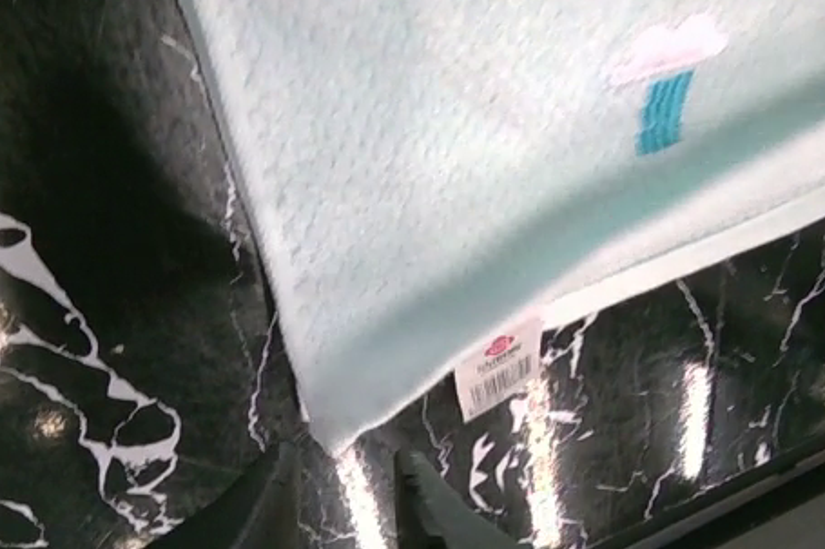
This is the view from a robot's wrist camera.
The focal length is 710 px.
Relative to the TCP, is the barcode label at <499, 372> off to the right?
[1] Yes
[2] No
[1]
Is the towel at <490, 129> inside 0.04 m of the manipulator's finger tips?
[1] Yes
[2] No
[2]
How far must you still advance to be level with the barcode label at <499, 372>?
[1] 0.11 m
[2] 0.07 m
[2]
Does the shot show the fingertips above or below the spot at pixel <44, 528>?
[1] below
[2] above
[2]
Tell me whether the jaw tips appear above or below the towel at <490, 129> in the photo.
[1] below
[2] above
[1]
